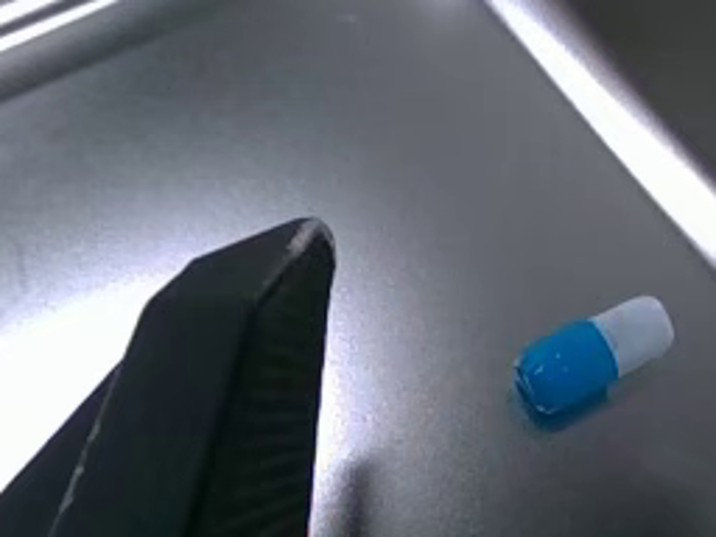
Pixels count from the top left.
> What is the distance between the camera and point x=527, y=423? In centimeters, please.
About 13 centimeters.
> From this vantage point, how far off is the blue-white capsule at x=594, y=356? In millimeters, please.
About 126 millimeters.
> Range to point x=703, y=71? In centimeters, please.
About 14 centimeters.
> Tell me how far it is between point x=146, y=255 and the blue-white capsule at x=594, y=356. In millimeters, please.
About 56 millimeters.
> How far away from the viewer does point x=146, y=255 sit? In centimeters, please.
About 14 centimeters.
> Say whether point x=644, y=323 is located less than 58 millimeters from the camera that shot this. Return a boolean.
False
